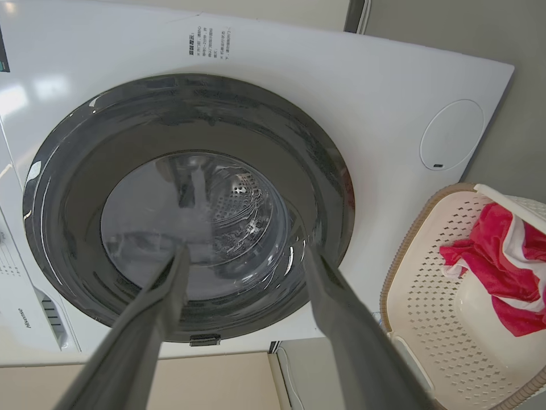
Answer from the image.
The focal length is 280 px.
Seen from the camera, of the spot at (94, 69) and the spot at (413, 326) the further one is the spot at (413, 326).
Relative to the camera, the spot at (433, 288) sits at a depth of 50.9 cm.
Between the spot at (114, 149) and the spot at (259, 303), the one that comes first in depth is the spot at (114, 149).
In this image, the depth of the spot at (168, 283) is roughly 8.2 cm.
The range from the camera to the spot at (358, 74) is 35.8 cm.
